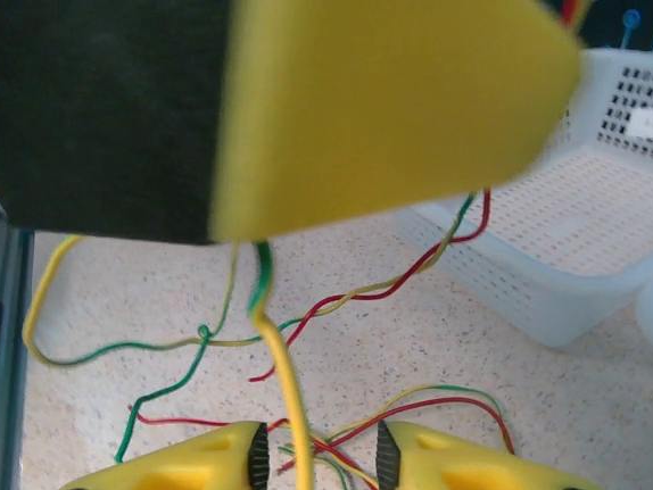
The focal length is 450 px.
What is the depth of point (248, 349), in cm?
38.5
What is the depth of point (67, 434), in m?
0.35
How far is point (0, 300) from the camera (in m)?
0.50
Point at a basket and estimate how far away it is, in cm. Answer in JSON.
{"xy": [583, 230], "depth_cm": 42.1}
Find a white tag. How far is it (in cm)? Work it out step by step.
Pixel: (649, 122)
Edge pixels: (650, 108), (650, 138)
Apparent size = 138 - 108 = 30 px
True size: about 3.0 cm
Distance = focal length * true size / apparent size = 450 * 3.0 / 30 = 45.0 cm
